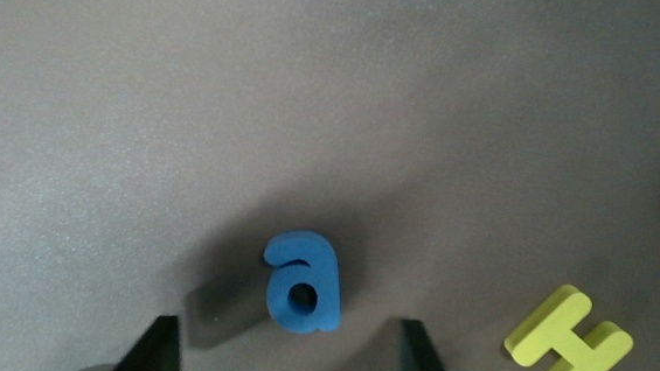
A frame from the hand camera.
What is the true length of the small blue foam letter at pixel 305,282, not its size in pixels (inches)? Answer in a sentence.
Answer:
At full length, the small blue foam letter at pixel 305,282 measures close to 1.3 in.
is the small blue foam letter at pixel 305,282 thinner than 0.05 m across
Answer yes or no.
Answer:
yes
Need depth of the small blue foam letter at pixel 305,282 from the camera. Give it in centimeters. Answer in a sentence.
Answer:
The distance from the camera to the small blue foam letter at pixel 305,282 is 15.2 cm.
